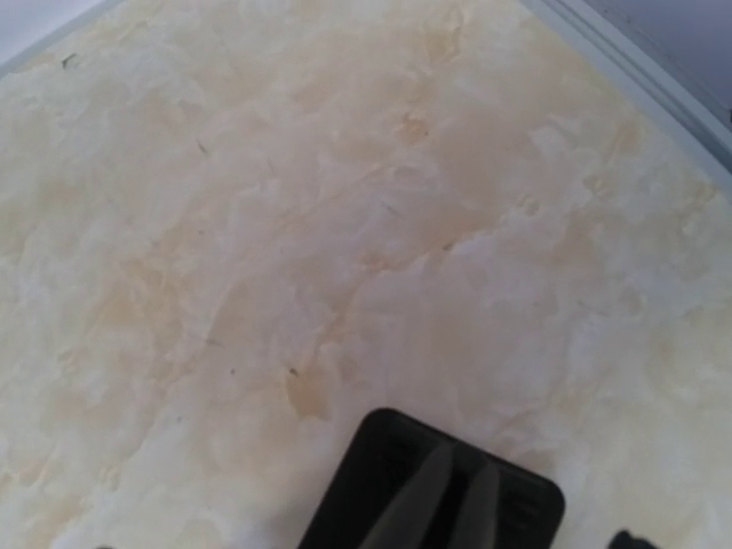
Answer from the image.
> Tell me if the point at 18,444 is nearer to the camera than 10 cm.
nope
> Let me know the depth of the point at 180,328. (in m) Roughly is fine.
0.21 m
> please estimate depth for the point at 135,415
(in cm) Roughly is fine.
20 cm
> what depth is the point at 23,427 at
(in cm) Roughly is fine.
20 cm
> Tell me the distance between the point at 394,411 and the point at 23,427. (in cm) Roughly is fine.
14 cm
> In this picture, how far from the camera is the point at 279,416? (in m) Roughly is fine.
0.20 m
